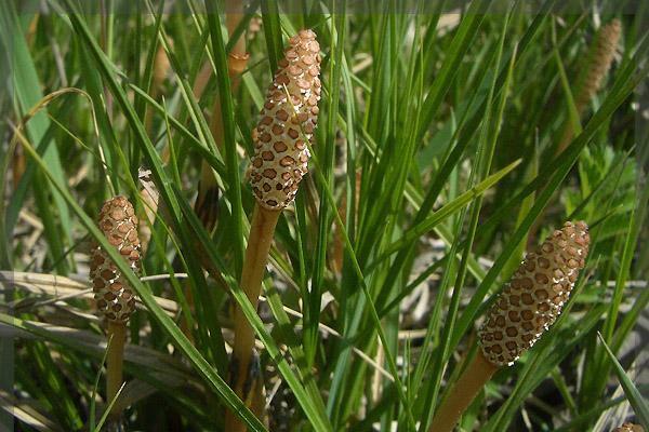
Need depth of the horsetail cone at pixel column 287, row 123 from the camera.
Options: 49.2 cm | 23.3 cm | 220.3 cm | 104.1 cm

23.3 cm

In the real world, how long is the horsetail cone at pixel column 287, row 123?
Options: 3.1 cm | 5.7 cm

3.1 cm

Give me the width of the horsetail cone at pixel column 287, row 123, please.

0.9 cm.

